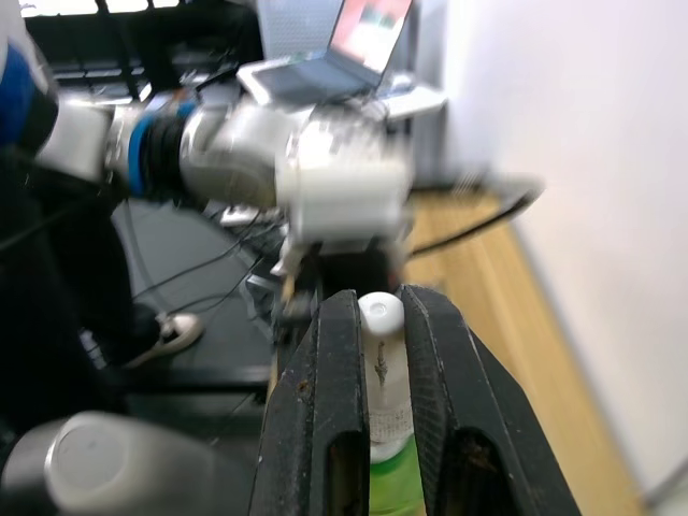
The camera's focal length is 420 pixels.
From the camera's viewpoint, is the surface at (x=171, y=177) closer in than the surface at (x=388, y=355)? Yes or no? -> No.
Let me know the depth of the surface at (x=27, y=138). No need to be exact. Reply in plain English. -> I'd say 24 cm.
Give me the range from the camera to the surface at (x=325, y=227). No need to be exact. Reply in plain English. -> That's 17 cm.
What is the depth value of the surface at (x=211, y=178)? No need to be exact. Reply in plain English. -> I'd say 25 cm.
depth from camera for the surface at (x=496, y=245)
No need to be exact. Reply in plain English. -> It's 54 cm away.
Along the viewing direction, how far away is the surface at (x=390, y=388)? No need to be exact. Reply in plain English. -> Roughly 10 cm.
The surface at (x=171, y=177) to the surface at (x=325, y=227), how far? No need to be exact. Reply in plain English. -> Roughly 15 cm in a straight line.
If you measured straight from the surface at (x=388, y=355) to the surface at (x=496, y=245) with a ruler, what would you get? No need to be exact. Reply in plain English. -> About 48 cm, straight-line.
